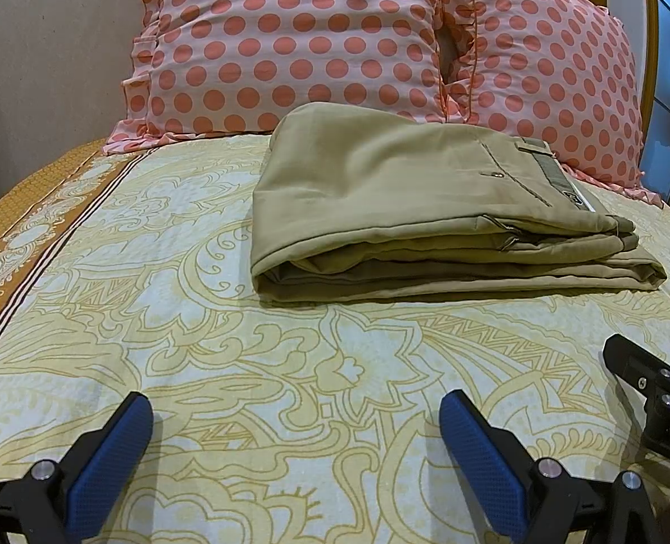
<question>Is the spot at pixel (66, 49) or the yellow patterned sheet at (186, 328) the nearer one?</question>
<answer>The yellow patterned sheet at (186, 328).</answer>
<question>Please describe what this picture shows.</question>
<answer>A folded khaki garment lies on a bed with a patterned sheet, in front of polka-dot pillows, with the blue-padded fingers of a gripper visible at the lower edge.</answer>
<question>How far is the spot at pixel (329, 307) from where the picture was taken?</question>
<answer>15.6 cm.</answer>
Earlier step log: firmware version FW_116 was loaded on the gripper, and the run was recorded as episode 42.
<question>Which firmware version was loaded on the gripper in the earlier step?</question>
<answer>Firmware version FW_116.</answer>
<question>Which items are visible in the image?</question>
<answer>A folded khaki garment, polka-dot pillows, a patterned bedsheet and black gripper parts with blue pads are visible.</answer>
